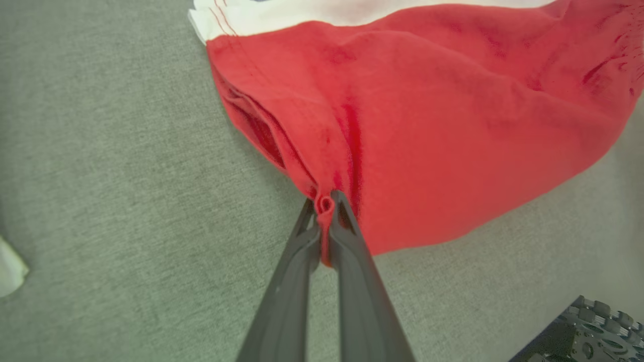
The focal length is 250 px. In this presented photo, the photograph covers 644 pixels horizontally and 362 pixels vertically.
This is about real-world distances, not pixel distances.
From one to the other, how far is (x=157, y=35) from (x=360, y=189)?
0.504ft

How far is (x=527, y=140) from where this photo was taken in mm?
170

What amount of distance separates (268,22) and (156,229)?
0.14 m

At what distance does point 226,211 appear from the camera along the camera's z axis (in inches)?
5.02

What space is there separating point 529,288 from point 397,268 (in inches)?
4.13

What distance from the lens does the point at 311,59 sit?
154 millimetres

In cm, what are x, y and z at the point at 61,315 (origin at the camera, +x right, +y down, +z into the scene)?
(-11.7, 5.6, 10.2)

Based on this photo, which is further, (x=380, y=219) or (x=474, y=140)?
(x=474, y=140)

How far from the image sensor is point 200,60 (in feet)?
0.47

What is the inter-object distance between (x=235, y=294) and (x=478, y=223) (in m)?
0.16

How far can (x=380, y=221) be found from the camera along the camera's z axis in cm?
14.2

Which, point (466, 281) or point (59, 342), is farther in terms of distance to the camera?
point (466, 281)

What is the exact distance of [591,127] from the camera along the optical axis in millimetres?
174

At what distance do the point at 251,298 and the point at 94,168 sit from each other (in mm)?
102

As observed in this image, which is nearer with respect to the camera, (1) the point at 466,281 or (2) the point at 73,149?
(2) the point at 73,149

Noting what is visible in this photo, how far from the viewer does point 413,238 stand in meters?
0.15

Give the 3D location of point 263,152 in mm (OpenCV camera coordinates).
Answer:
(-33, -22, 134)

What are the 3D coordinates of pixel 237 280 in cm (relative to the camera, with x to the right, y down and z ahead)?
(-4.3, 4.4, 12.2)

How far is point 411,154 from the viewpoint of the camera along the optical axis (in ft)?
0.50

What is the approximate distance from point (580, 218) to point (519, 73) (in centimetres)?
13.1

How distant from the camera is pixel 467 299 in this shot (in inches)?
6.03
